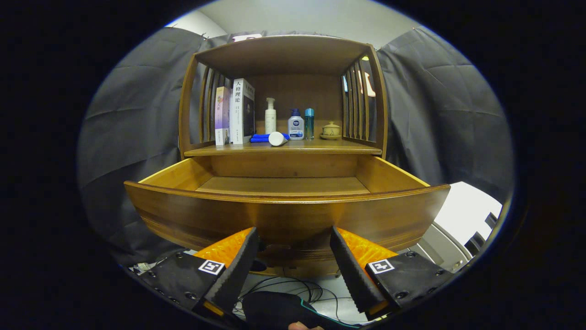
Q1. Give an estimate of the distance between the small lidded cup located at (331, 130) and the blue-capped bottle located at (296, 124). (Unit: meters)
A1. Approx. 0.137 m.

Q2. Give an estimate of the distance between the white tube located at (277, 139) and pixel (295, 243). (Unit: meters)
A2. Approx. 0.273 m.

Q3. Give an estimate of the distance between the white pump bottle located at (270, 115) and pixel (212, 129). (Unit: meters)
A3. Approx. 0.230 m.

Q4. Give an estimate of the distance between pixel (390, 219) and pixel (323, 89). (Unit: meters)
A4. Approx. 0.669 m.

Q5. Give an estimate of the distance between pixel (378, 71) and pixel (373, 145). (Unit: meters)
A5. Approx. 0.239 m.

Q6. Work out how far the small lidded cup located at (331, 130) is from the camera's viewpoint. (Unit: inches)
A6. Approx. 21.8 in.

